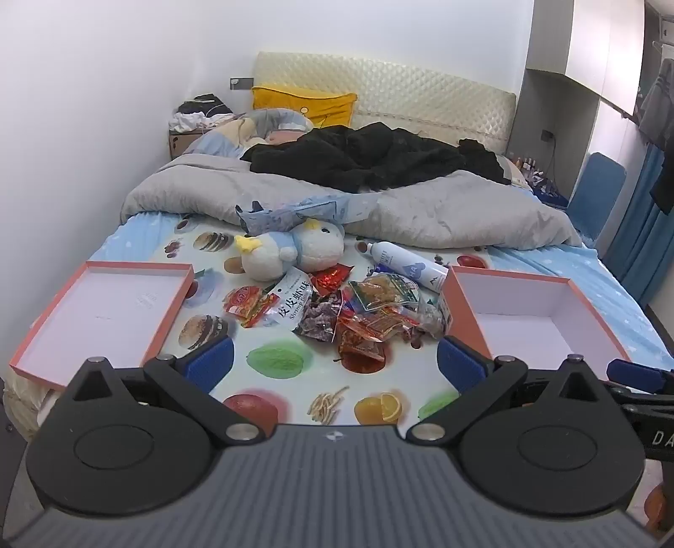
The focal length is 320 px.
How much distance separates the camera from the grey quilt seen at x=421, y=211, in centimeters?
approx. 89.9 centimeters
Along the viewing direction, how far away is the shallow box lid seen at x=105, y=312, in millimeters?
approx. 507 millimeters
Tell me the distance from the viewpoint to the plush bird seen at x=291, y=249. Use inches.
approx. 24.8 inches
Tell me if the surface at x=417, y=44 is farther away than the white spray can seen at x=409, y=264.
yes
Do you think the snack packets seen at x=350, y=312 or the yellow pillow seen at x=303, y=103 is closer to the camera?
the snack packets
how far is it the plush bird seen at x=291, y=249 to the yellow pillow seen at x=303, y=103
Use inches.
approx. 59.0 inches
